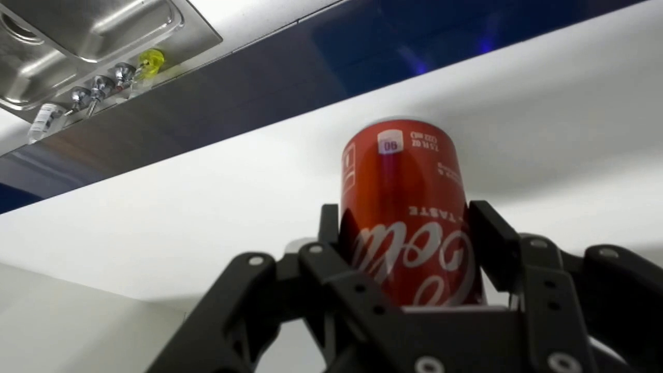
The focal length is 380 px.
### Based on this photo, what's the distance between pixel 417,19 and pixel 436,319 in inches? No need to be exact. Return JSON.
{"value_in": 5}

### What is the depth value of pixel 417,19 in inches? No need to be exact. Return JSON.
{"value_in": 7}

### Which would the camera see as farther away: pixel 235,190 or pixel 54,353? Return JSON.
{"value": "pixel 54,353"}

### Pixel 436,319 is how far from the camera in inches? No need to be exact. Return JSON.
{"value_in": 4}

